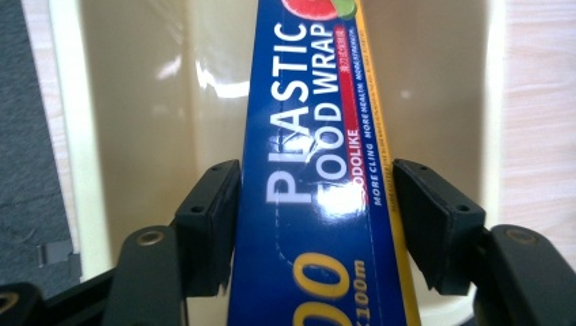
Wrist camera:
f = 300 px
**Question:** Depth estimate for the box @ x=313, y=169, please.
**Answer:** Approx. 0.094 meters

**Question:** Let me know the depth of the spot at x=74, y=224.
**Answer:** Approx. 0.253 meters

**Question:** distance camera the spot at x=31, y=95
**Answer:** Approx. 0.851 meters

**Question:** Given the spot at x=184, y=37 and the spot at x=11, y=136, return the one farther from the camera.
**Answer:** The spot at x=11, y=136

